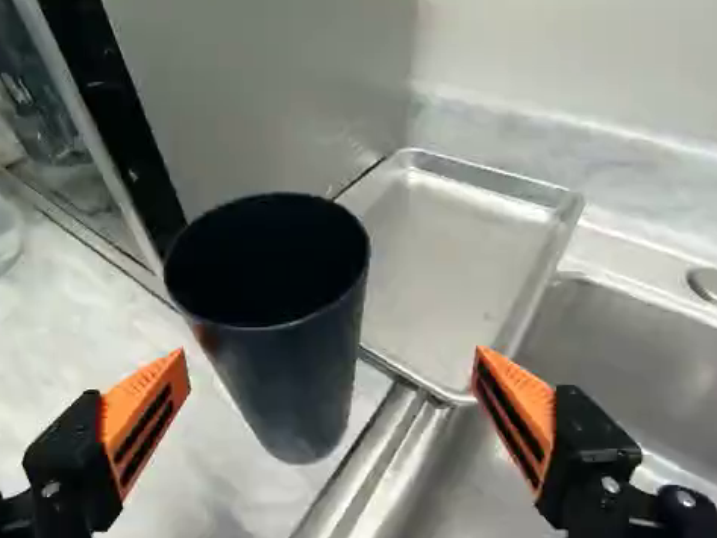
### Distance of the metal tray at column 443, row 262 from the lens in metres? Reply in plain English.
About 0.397 metres from the camera.

### Distance of the spot at column 3, row 272 from the lens in metres? Reply in plain English.
About 0.364 metres from the camera.

### Distance of the spot at column 452, row 341 from the lens in metres? Reply in plain English.
About 0.317 metres from the camera.

### Distance of the dark cup at column 300, row 382 from the lens in metres? Reply in plain English.
About 0.159 metres from the camera.

### Distance of the spot at column 65, row 459 from the lens in metres? Reply in plain English.
About 0.096 metres from the camera.

### Distance of the spot at column 457, row 111 from the lens in metres? Reply in plain English.
About 0.494 metres from the camera.

### Checking: how far is the metal tray at column 443, row 262 from the spot at column 244, row 335 in metres? Reply in plain English.
Estimated: 0.300 metres.

